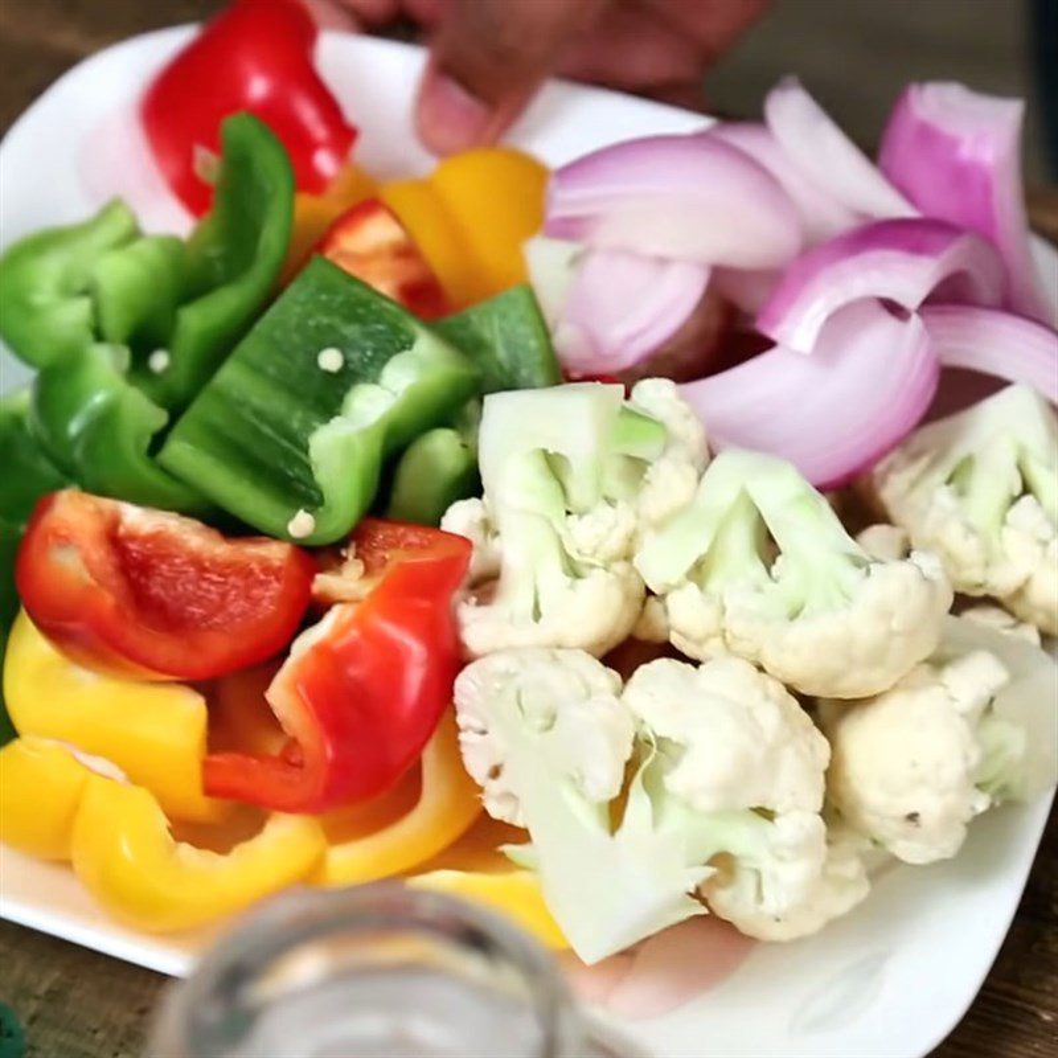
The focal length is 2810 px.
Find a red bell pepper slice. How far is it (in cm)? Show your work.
Location: (158, 590)
Opposite edges: (17, 564), (303, 614)
Span in the image = sqrt((303 - 17)**2 + (614 - 564)**2) = 290 px
True span ~ 5.2 cm
Distance = focal length * true span / span in the image = 2810 * 5.2 / 290 = 50.4 cm
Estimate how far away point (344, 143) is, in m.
0.608
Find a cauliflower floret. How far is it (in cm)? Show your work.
Location: (661, 800)
Opposite edges: (455, 701), (848, 868)
Span in the image = sqrt((848 - 455)**2 + (868 - 701)**2) = 427 px
True span ~ 7.1 cm
Distance = focal length * true span / span in the image = 2810 * 7.1 / 427 = 46.7 cm
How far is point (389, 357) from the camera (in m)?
0.531
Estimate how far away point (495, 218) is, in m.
0.586
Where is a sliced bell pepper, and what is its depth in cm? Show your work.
Location: (315, 407)
Opposite edges: (206, 495), (421, 323)
Span in the image = sqrt((421 - 206)**2 + (495 - 323)**2) = 275 px
True span ~ 5.2 cm
Distance = focal length * true span / span in the image = 2810 * 5.2 / 275 = 53.1 cm
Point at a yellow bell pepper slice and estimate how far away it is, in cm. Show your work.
Location: (177, 868)
Opposite edges: (72, 849), (307, 873)
Span in the image = sqrt((307 - 72)**2 + (873 - 849)**2) = 236 px
True span ~ 4.0 cm
Distance = focal length * true span / span in the image = 2810 * 4.0 / 236 = 47.6 cm
